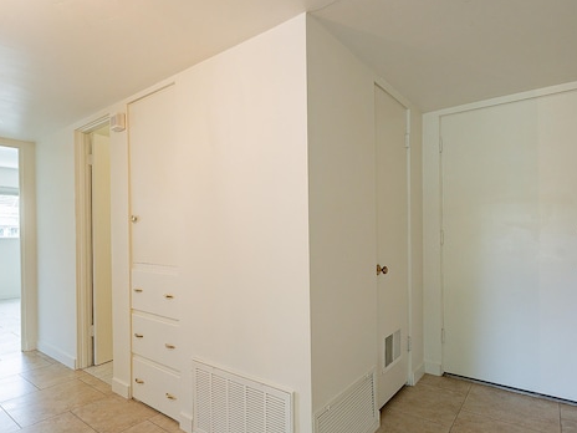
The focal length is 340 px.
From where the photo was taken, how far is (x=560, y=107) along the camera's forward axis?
8.28ft

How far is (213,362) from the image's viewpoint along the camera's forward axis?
6.50 feet

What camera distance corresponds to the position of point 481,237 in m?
2.80

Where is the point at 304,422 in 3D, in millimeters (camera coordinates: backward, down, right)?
(-1596, 978, 73)

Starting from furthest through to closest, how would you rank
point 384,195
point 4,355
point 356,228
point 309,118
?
1. point 4,355
2. point 384,195
3. point 356,228
4. point 309,118

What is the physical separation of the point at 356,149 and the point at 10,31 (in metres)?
1.90

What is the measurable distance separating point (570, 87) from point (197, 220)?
2.70 metres

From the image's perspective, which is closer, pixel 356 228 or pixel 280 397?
pixel 280 397

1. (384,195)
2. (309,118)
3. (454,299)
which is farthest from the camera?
(454,299)

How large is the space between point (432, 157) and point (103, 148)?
10.0ft

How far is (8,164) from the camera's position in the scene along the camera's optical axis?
232 inches

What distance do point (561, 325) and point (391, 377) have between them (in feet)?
4.18

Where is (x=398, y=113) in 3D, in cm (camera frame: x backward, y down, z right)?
(-268, -78, 84)

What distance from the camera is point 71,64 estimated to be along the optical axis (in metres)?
2.11

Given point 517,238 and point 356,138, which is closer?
point 356,138

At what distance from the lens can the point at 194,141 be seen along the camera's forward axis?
2.13 meters

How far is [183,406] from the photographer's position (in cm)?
217

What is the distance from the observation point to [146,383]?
2.47 metres

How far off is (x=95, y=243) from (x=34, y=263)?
1095mm

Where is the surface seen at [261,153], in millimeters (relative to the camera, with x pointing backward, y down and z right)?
(-1784, -320, -139)

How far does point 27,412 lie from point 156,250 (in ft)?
4.79

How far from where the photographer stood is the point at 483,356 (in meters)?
2.76

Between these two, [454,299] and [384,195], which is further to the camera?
[454,299]
